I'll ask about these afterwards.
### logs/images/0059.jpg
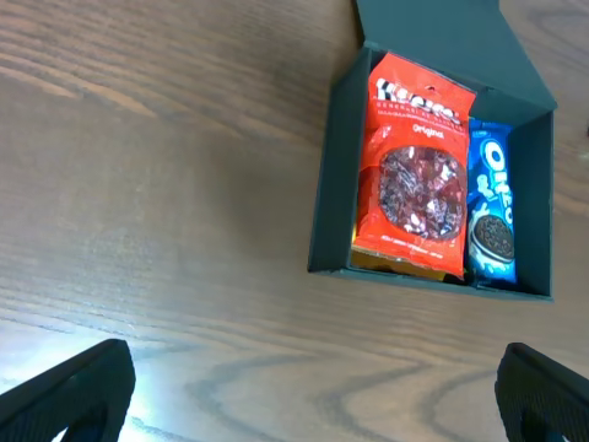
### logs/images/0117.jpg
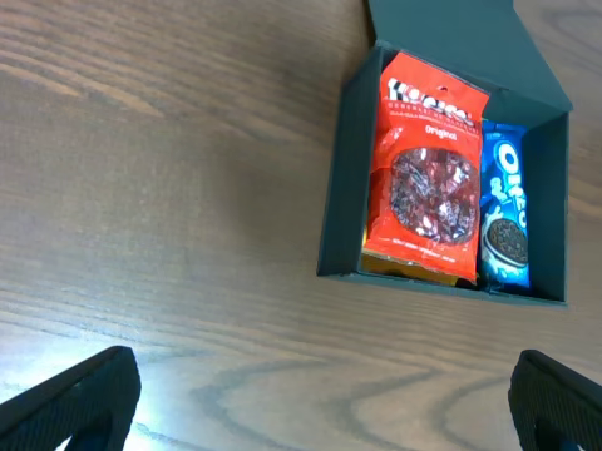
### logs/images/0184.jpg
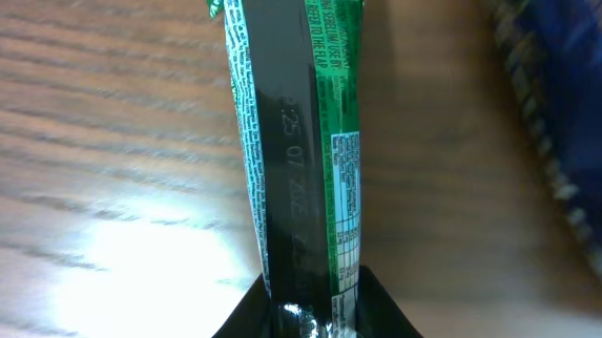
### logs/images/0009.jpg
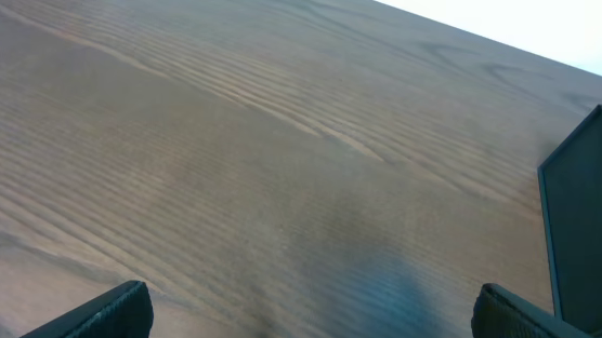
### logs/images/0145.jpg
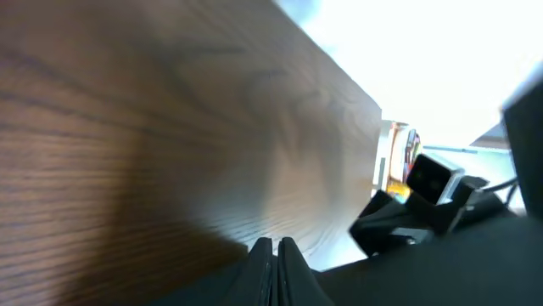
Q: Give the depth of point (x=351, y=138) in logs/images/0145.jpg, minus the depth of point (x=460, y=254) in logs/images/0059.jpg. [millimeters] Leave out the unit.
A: 329
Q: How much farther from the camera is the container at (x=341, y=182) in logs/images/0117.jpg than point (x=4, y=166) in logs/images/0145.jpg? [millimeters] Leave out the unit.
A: 218
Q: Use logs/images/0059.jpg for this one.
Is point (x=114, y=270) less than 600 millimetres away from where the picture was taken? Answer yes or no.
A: Yes
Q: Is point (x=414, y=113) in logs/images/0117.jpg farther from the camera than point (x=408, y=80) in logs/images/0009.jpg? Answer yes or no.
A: No
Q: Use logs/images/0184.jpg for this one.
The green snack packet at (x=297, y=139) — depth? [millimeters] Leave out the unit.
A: 67
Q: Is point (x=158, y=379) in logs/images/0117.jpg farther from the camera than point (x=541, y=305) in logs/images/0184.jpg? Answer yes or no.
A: Yes
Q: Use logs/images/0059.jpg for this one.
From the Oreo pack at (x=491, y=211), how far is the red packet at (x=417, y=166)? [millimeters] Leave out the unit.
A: 111
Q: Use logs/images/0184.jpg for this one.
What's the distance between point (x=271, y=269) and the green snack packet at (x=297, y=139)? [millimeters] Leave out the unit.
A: 27
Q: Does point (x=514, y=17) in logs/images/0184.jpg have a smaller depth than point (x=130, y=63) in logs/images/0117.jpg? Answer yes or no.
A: Yes
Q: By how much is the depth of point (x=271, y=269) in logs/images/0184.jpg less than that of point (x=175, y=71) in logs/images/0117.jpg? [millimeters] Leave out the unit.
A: 279
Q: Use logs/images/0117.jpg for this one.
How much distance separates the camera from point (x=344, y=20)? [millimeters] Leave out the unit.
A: 400
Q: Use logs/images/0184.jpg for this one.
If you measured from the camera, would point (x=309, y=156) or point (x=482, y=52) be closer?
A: point (x=309, y=156)
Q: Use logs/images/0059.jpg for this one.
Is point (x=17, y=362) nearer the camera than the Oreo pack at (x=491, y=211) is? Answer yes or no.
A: Yes
